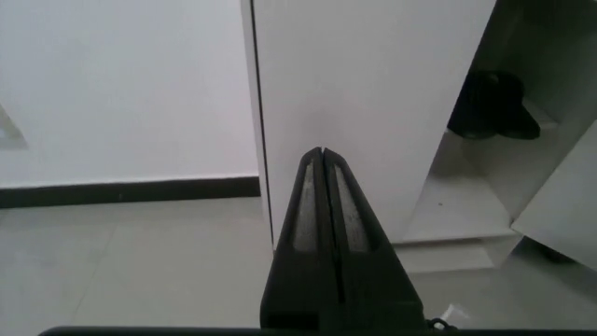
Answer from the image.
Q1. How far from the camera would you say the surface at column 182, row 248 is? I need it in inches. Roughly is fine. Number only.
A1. 27

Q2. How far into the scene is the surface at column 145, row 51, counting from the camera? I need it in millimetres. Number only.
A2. 543

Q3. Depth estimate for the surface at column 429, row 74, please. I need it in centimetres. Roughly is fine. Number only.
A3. 33

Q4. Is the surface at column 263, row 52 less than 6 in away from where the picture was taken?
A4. No

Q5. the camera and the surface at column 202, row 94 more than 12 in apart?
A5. Yes

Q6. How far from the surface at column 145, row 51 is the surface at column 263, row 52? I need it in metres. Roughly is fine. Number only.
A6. 0.36

